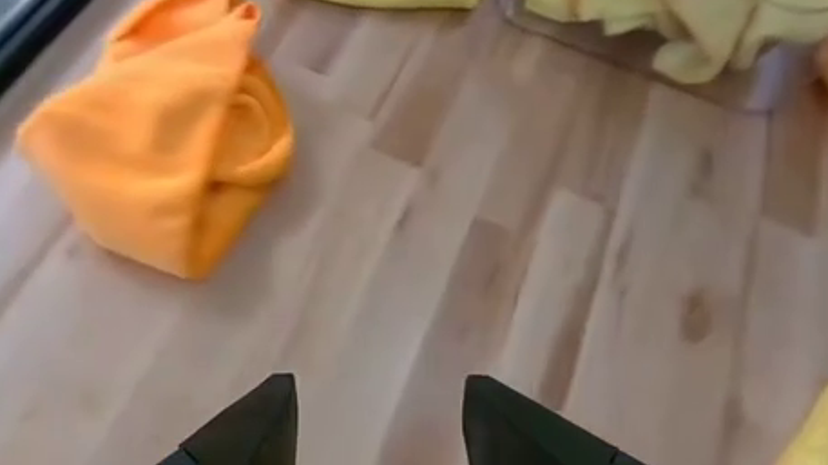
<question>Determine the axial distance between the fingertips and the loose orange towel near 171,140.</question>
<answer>Approx. 0.251 metres</answer>
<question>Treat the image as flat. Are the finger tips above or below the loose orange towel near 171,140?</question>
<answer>Below</answer>
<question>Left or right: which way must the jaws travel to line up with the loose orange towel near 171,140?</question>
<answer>Left</answer>
